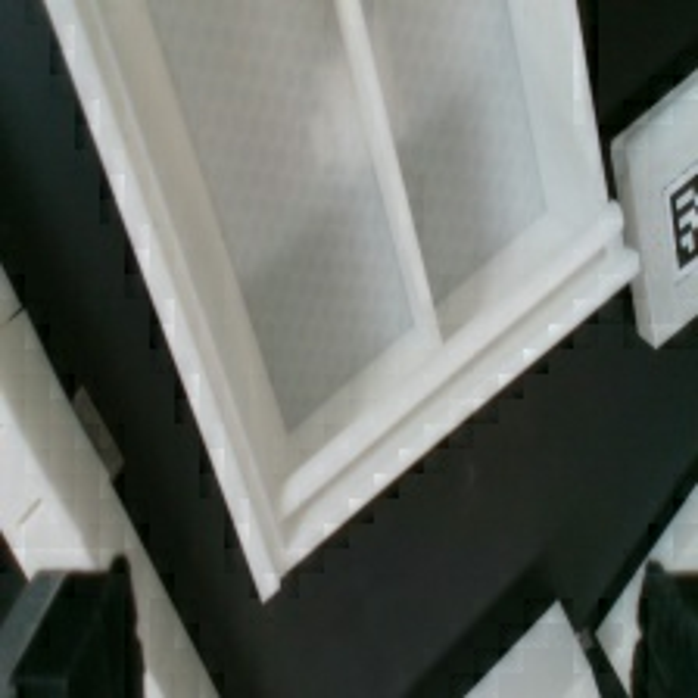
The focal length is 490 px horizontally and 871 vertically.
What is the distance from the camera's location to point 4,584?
0.695 feet

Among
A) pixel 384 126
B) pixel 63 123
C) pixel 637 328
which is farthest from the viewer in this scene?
pixel 637 328

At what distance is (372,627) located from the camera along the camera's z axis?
0.773ft

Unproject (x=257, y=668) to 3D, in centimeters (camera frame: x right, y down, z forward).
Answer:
(-4.5, 8.6, 23.2)

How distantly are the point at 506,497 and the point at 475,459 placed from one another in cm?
2.0

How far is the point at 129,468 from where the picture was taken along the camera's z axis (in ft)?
0.690

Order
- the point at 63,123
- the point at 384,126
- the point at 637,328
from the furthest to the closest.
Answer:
1. the point at 637,328
2. the point at 63,123
3. the point at 384,126

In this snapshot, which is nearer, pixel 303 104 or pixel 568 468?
pixel 303 104

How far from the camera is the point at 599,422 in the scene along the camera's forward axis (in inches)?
9.10

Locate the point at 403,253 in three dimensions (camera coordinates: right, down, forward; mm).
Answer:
(17, -17, 168)

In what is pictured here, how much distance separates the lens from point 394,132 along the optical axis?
0.197m

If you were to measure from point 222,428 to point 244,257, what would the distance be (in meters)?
0.063

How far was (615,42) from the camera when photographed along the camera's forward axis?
0.662ft

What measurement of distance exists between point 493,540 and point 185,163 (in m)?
0.166

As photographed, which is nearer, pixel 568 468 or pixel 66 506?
pixel 66 506

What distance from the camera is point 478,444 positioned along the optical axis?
8.88 inches

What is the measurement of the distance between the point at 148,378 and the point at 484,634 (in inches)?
6.73

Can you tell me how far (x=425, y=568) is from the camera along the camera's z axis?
233 millimetres

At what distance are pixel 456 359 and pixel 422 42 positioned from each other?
0.254ft

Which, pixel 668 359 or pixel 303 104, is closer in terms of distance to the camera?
pixel 303 104

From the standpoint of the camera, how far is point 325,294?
0.206m

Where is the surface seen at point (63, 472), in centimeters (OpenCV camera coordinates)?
(-11.2, 2.8, 19.2)

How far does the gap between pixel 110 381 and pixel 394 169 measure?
5.01 inches
